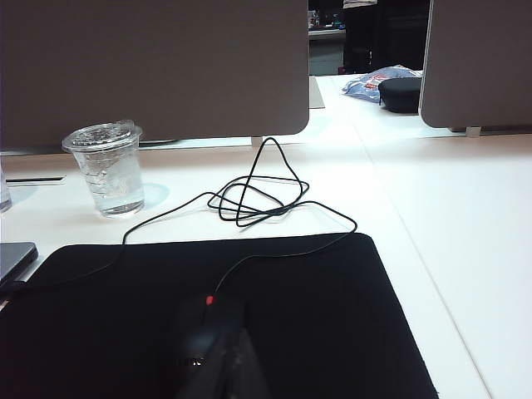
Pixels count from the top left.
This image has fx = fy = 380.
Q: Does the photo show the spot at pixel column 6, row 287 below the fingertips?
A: No.
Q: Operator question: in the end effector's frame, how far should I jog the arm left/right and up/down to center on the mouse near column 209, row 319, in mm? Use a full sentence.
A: It's 40 millimetres to the left and 146 millimetres down in the gripper's frame.
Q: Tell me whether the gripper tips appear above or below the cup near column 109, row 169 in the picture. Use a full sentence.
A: In the picture, the gripper tips are below the cup near column 109, row 169.
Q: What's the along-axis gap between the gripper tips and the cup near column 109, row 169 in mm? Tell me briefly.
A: Around 352 millimetres forward.
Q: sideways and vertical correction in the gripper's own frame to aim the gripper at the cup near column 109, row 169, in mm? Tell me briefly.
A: Go 198 millimetres to the left and 133 millimetres down.
